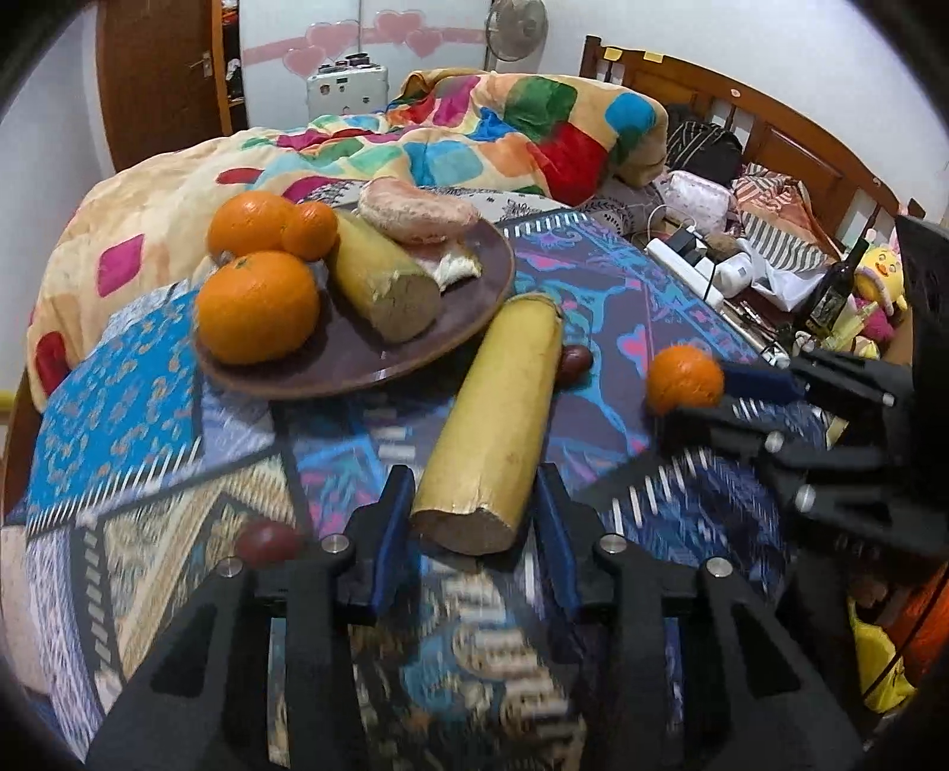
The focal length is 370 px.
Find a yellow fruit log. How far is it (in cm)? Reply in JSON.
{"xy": [486, 456], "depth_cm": 10.4}
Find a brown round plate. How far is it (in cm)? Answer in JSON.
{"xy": [344, 357], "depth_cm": 16.3}
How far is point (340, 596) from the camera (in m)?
0.063
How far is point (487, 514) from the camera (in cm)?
9.4
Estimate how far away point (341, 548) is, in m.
0.074
